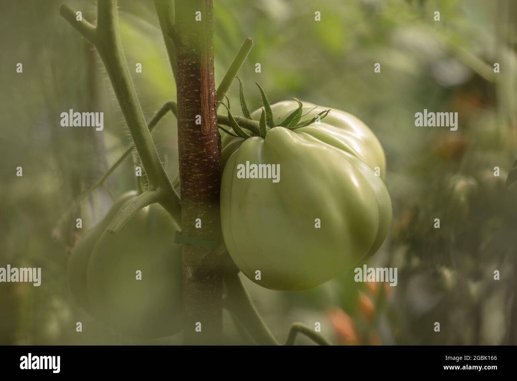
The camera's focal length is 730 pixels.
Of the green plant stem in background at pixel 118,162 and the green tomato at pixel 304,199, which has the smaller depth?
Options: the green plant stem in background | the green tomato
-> the green tomato
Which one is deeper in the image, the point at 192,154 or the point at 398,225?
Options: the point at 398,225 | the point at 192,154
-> the point at 398,225
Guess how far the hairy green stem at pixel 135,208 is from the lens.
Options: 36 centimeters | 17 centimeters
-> 36 centimeters
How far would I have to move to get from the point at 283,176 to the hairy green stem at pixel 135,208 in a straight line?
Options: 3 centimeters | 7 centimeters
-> 7 centimeters
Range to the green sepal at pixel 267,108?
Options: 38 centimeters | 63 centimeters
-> 38 centimeters
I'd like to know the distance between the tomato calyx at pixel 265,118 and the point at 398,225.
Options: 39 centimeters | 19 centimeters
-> 19 centimeters
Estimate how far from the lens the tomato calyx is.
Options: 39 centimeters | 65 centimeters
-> 39 centimeters
